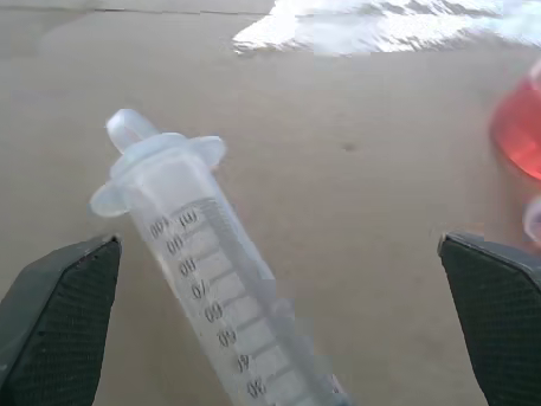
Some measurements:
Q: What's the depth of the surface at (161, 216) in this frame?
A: 5.8 inches
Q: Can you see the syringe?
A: yes
